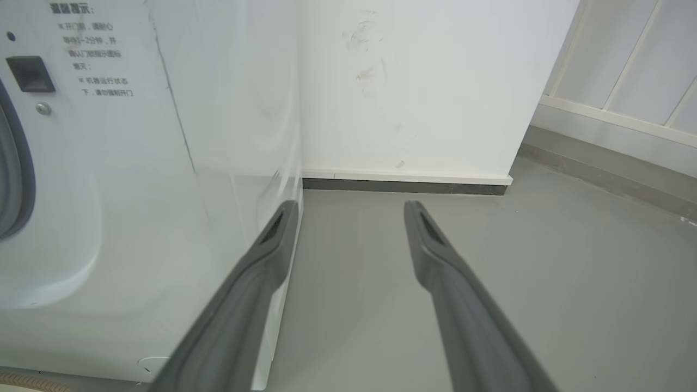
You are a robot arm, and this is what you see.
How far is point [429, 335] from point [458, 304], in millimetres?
521 millimetres

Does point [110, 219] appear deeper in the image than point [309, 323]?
Nope

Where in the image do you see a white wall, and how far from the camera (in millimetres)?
[413, 93], 744 millimetres

